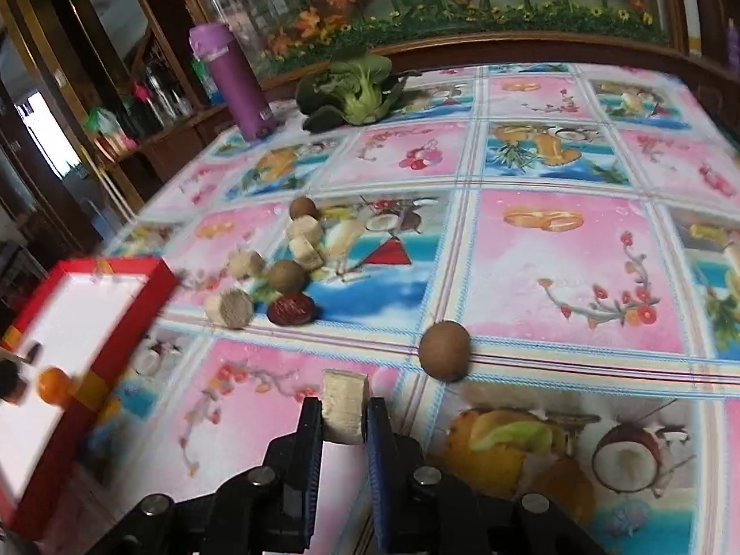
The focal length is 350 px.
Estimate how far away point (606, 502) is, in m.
0.090
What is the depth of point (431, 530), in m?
0.066
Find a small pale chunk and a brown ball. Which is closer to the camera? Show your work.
Small pale chunk: at (344, 405), depth ~ 11.4 cm
Brown ball: at (443, 351), depth ~ 13.8 cm
Depths: 11.4 < 13.8
Closer: small pale chunk
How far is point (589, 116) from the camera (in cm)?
26.5
